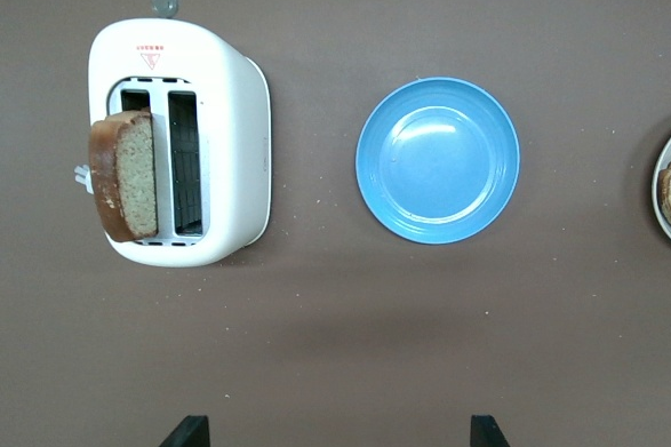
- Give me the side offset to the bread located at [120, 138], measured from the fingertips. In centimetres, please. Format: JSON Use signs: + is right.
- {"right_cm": -18.1}
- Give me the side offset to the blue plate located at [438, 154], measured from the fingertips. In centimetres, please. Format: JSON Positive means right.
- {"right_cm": 9.5}
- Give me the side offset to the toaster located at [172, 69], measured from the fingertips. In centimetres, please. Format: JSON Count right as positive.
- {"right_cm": -16.1}
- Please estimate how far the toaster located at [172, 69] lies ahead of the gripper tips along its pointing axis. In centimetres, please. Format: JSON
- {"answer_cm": 23.4}
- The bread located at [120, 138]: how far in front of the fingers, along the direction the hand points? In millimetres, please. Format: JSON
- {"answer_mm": 186}
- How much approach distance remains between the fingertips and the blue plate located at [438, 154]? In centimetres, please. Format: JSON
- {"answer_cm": 39.9}
